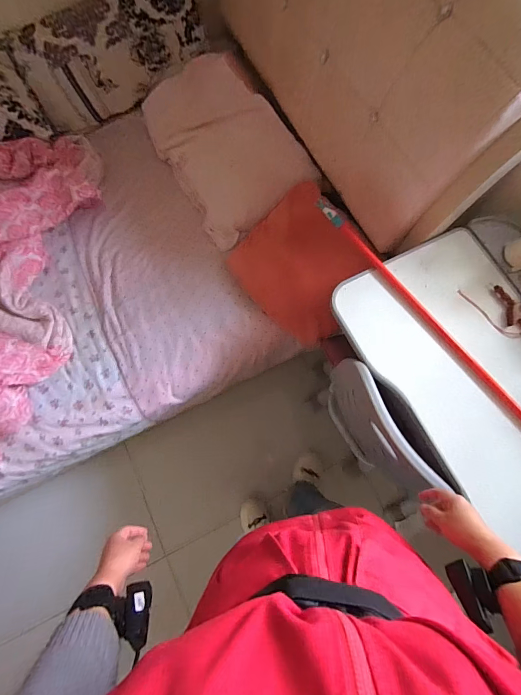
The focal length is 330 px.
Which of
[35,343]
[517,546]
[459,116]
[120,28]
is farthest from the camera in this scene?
[120,28]

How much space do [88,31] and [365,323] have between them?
3.910 feet

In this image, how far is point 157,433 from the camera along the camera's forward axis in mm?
1340

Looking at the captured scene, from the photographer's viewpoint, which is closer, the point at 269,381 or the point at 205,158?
the point at 205,158

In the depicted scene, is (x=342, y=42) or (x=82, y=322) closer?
(x=342, y=42)

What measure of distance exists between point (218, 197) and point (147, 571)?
1.325 m

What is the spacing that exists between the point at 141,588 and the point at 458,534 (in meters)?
0.451

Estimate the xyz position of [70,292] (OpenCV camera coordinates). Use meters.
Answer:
(-0.564, -0.162, 0.991)

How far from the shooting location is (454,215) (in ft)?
2.402

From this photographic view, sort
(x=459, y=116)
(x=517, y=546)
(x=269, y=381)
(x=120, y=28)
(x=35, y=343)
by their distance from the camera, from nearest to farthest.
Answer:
(x=459, y=116) < (x=517, y=546) < (x=35, y=343) < (x=120, y=28) < (x=269, y=381)

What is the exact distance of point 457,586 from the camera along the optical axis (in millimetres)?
438

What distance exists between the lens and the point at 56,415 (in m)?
0.897

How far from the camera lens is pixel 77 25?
0.992m

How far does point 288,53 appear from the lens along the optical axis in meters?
0.898

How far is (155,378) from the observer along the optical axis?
924 mm

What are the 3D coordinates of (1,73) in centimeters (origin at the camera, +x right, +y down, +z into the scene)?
(-78.0, -82.4, 99.6)

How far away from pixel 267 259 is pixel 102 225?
1.810 feet

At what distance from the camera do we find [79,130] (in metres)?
1.103

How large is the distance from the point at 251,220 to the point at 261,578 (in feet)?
2.953

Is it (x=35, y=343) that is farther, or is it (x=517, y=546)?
(x=35, y=343)

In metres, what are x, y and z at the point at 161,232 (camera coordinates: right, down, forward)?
(-0.314, -0.362, 1.052)

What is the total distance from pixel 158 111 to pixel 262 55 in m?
0.382

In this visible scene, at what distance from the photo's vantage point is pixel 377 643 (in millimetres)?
213
